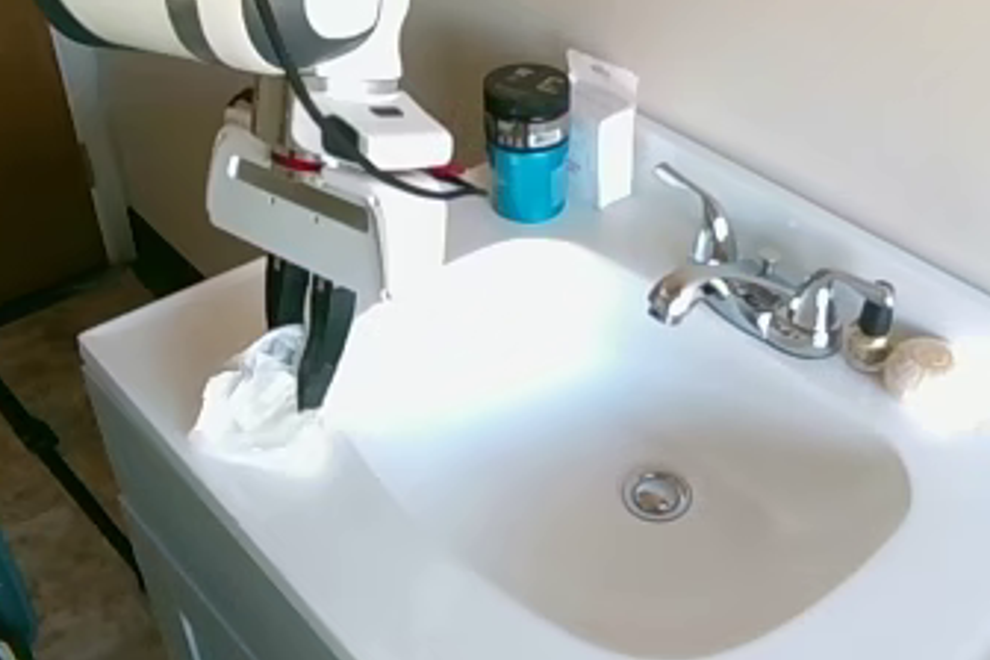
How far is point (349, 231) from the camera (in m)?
0.683
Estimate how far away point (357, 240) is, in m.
0.678
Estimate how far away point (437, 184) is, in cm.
68.2
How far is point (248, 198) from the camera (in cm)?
74.7
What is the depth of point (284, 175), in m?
0.724
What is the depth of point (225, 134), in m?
0.757
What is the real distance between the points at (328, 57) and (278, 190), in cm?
14.3
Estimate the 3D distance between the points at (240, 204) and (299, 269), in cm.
5.9
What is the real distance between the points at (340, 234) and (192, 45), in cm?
14.6
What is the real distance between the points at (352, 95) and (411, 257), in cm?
10.2
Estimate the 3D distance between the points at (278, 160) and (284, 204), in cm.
3.6
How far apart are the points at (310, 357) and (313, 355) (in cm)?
0.4
